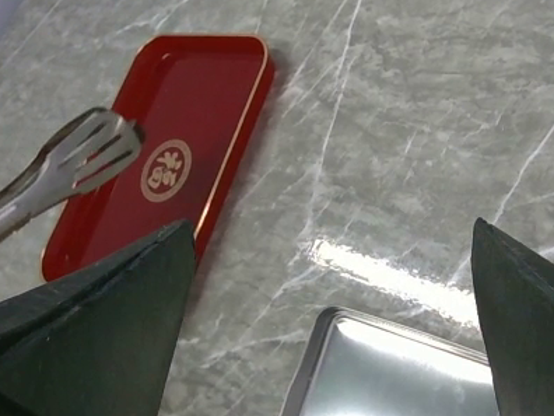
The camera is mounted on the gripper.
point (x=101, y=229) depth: 0.495 m.
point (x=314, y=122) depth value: 0.399 m.
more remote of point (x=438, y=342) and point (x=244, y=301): Point (x=244, y=301).
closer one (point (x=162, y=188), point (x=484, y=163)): Point (x=484, y=163).
